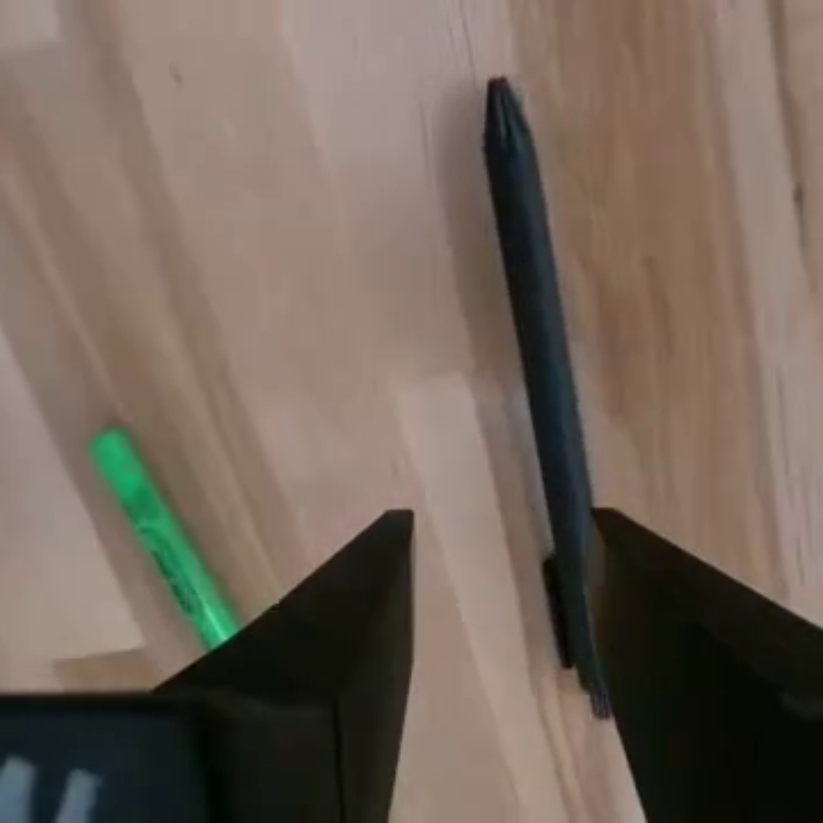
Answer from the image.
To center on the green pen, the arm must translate left.
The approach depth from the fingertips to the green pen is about 6.5 cm.
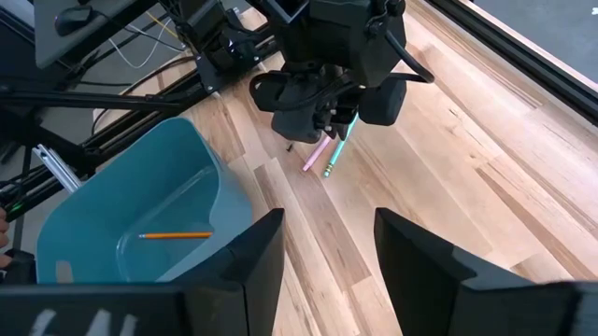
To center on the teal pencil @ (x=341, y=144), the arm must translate right.
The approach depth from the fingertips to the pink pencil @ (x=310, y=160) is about 34.8 cm.
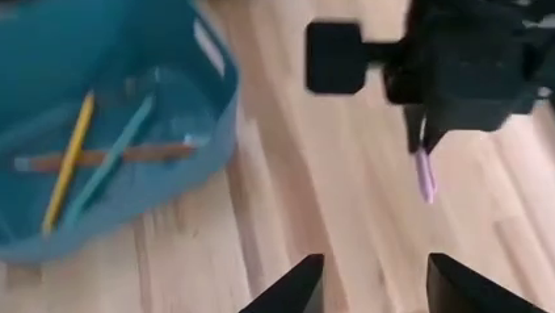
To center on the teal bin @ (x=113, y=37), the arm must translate left.
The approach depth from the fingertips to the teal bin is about 34.9 cm.
